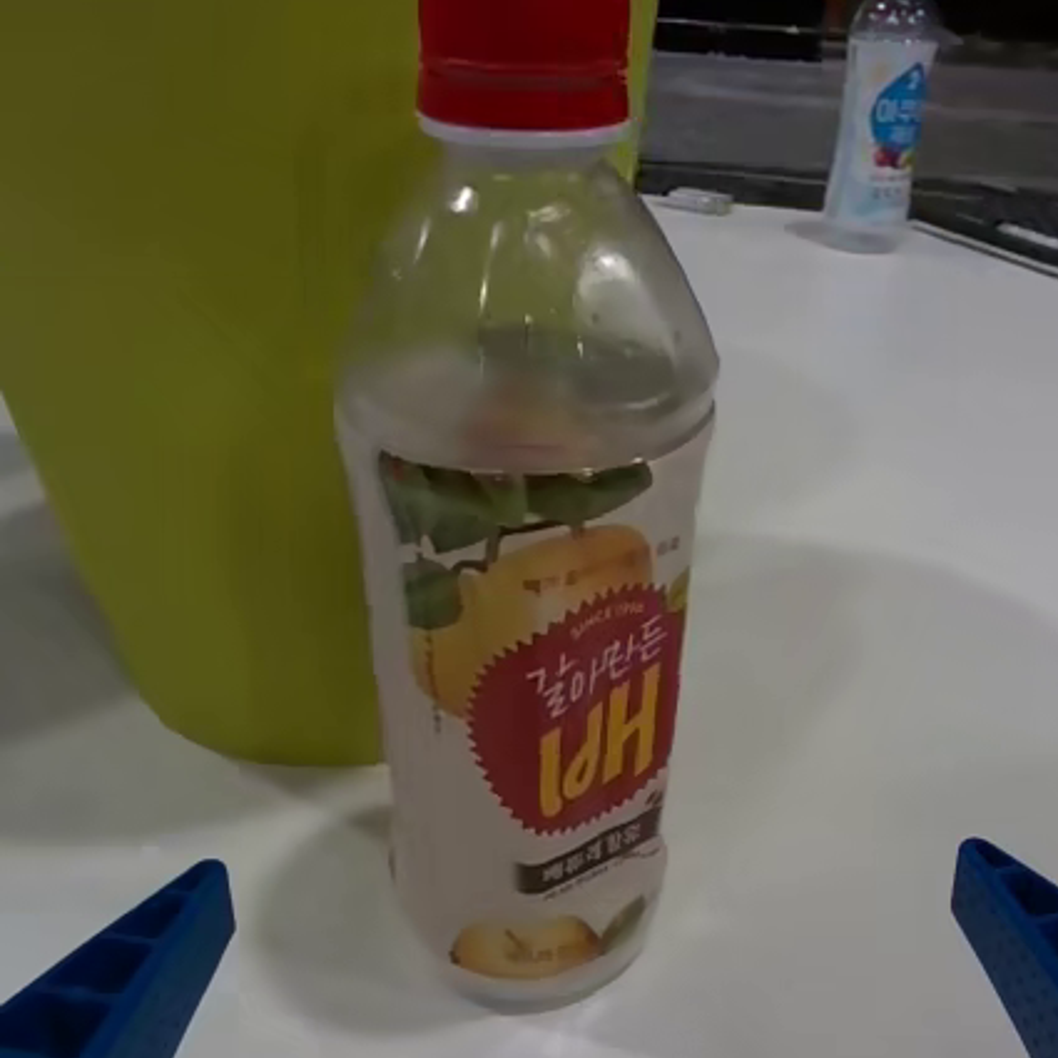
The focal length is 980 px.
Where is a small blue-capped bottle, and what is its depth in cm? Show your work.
Location: (880, 93)
Endpoints: (846, 83), (923, 100)
Apparent size = √((923 − 846)² + (100 − 83)²) = 79 px
Physical size ≈ 5.6 cm
Distance = focal length × physical size ÷ apparent size = 980 × 5.6 ÷ 79 = 69.5 cm
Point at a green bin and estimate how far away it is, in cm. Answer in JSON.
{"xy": [222, 272], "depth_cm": 19.5}
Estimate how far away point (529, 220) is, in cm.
14.3
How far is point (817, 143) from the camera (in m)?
4.10
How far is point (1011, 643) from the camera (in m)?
0.35
